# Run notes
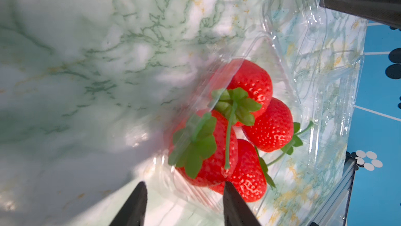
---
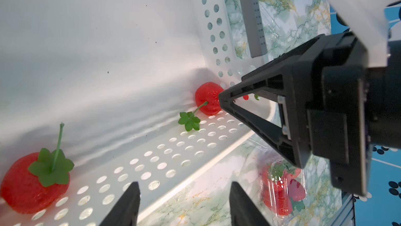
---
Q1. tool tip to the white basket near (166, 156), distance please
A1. 7.4 centimetres

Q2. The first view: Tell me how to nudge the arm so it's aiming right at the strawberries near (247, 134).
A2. Right by 5.0 centimetres, up by 0.4 centimetres

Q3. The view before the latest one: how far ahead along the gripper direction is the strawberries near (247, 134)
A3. 4.0 centimetres

